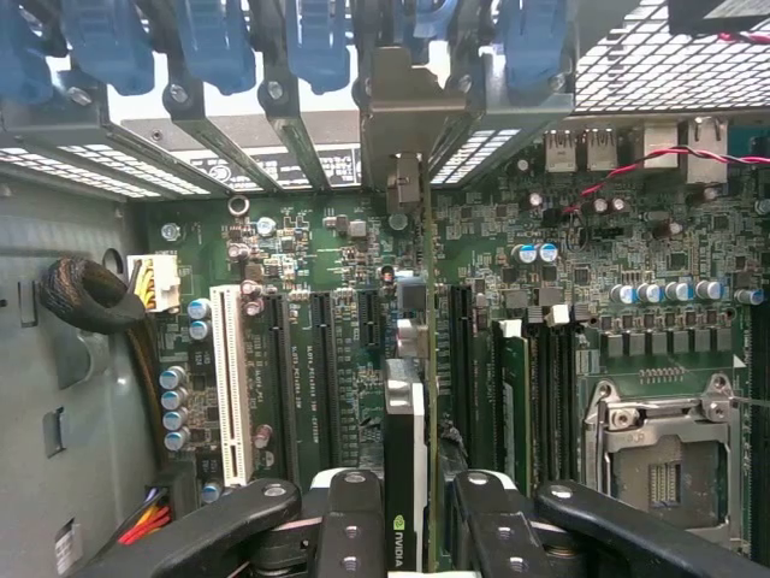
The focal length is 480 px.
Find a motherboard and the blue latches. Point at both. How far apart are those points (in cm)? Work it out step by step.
Motherboard: pixel (301, 301), depth ≈ 21.3 cm
Blue latches: pixel (217, 48), depth ≈ 8.7 cm
Gap across the image ≈ 4.9 cm
Depth gap = 21.3 − 8.7 = 12.6 cm
Total distance = √(gap across the image² + depth gap²) = √(4.9² + 12.6²) = 13.5 cm
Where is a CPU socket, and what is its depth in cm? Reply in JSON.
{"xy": [662, 446], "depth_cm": 22.1}
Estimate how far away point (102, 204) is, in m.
0.186
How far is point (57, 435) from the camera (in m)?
0.154
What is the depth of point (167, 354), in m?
0.211
